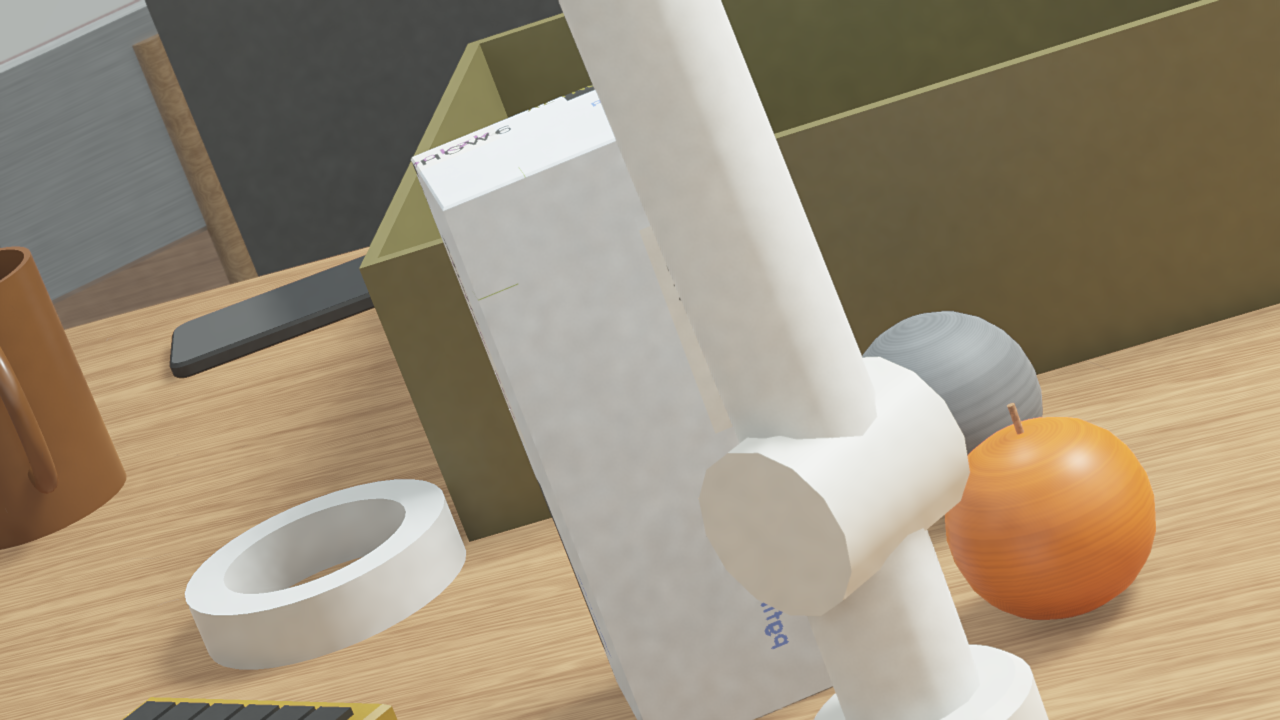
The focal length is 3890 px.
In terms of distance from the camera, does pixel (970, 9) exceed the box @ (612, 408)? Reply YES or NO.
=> YES
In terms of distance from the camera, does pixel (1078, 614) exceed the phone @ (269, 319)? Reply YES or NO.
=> NO
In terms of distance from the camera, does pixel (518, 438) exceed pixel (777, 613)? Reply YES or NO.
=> YES
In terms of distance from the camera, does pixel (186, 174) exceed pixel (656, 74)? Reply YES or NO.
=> YES
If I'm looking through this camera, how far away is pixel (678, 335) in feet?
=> Roughly 4.1 ft
